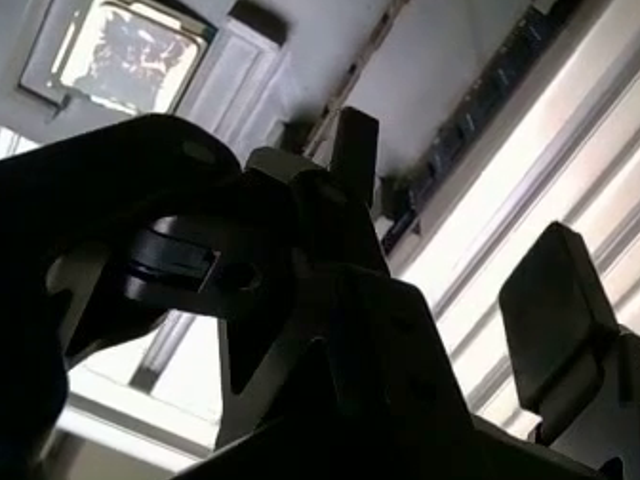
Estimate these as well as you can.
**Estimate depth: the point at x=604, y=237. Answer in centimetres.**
about 25.6 cm

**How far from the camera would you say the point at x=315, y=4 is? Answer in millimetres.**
about 219 mm

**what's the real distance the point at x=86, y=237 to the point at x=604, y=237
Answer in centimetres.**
about 20.9 cm

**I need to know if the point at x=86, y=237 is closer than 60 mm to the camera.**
no

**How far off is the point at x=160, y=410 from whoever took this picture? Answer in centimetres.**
about 31.9 cm

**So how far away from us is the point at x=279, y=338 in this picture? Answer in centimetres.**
about 10.6 cm

